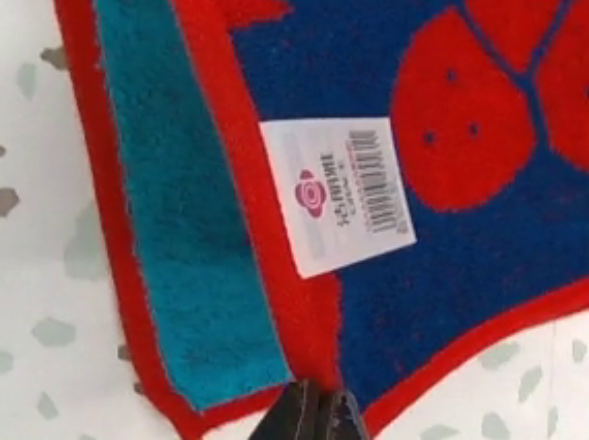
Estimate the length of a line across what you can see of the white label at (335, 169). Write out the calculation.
Physical size: about 3.0 cm
Endpoints: (324, 120), (358, 261)
Size in the image = sqrt((358 - 324)^2 + (261 - 120)^2) = 145 px
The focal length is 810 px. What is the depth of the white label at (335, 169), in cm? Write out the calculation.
Distance from the camera = focal length * physical size / size in the image = 810 * 3.0 / 145 = 16.8 cm
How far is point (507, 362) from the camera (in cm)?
28.7
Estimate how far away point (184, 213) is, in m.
0.217
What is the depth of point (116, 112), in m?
0.203
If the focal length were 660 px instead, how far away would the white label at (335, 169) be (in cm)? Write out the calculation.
Distance from the camera = focal length * physical size / size in the image = 660 * 3.0 / 145 = 13.7 cm
